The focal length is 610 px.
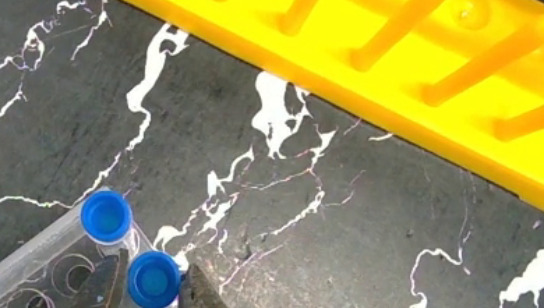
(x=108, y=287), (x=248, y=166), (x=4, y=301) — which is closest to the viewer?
(x=108, y=287)

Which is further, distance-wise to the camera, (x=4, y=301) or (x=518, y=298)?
(x=518, y=298)

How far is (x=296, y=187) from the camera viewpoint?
0.252 metres

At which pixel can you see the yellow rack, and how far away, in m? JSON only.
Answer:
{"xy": [363, 74], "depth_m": 0.255}

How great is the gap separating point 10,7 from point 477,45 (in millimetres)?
193

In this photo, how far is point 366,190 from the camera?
0.847 feet

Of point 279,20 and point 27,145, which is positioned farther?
point 279,20

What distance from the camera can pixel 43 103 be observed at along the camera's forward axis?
0.236 meters

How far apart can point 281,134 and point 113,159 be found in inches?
2.74

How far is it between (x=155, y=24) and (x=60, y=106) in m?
0.053

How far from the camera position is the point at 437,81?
26.0 centimetres

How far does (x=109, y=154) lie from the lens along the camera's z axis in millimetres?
238

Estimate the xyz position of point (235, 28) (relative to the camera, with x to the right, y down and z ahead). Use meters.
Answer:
(-0.016, -0.050, 0.247)

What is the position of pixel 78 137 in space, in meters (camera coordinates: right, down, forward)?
(-0.078, -0.007, 0.237)

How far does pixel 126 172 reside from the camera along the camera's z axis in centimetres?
23.8

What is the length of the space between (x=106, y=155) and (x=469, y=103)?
147 mm

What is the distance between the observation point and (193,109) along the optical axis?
25.0cm

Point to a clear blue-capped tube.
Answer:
(154, 280)

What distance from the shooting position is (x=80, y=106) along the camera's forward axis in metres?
0.240
